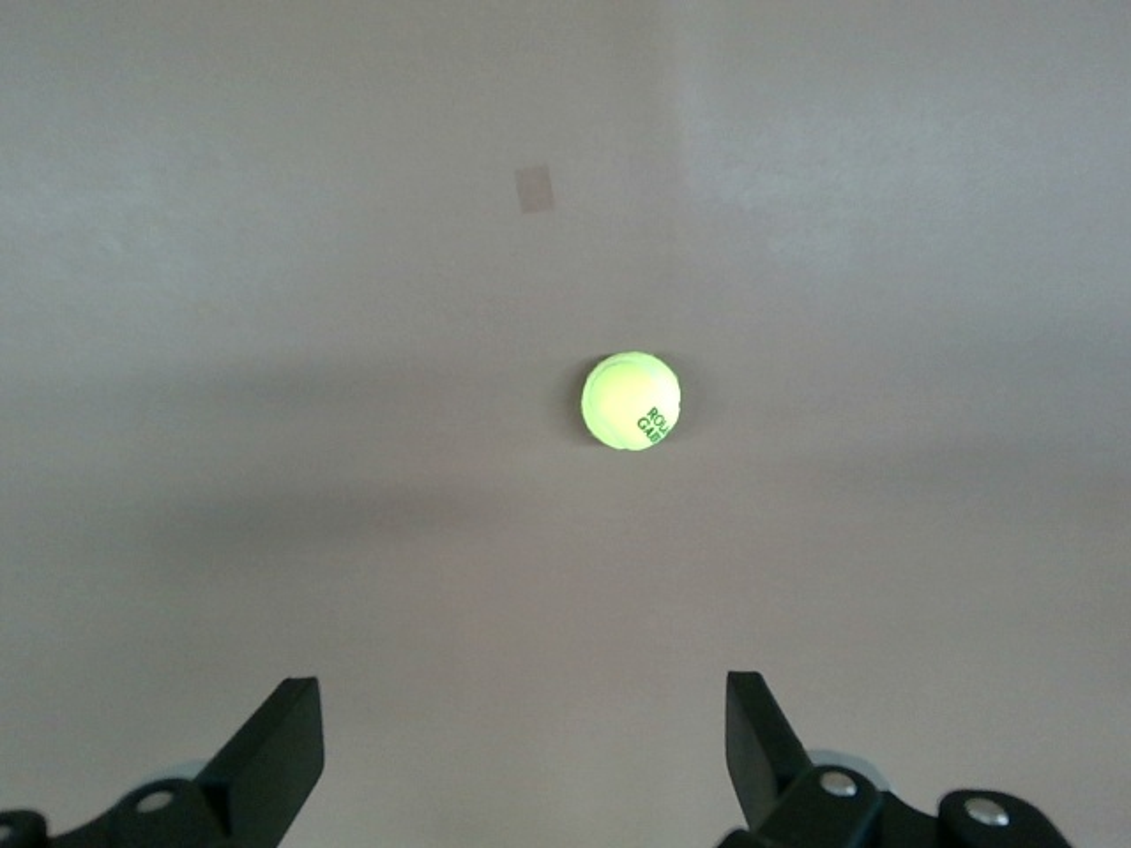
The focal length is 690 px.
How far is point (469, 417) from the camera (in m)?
0.50
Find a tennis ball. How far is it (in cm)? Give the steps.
Position in the image: (630, 398)
Edge pixels: (582, 401), (679, 401)
Span in pixels = 679 − 582 = 97 px
True span ≈ 6.8 cm
Depth = focal length × true span ÷ span in pixels = 690 × 6.8 ÷ 97 = 48.4 cm
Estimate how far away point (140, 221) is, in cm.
45.8
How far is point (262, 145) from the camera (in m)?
0.45
